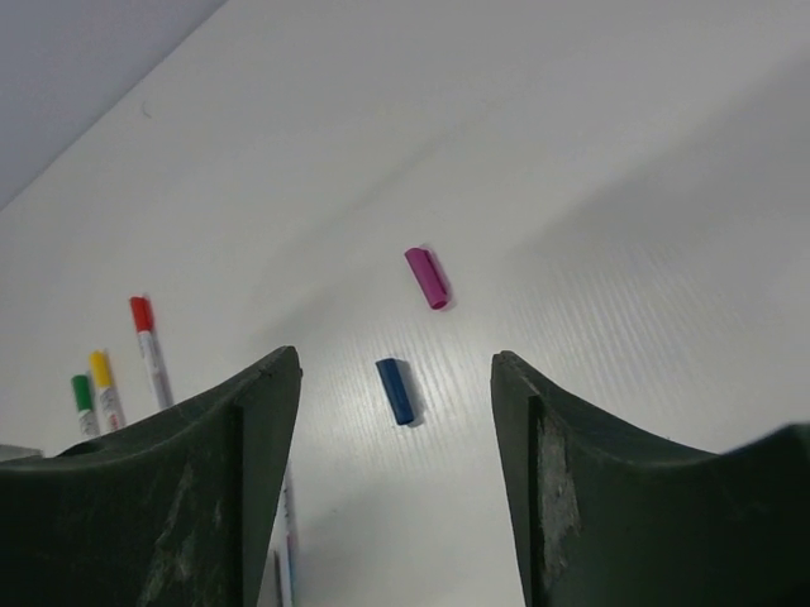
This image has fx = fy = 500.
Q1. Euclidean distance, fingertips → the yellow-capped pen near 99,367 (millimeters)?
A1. 421 mm

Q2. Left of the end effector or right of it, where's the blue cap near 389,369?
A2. left

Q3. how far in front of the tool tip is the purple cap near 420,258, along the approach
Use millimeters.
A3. 132 mm

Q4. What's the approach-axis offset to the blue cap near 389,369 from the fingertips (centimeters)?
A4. 7.4 cm

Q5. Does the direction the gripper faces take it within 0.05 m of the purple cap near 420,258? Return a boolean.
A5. false

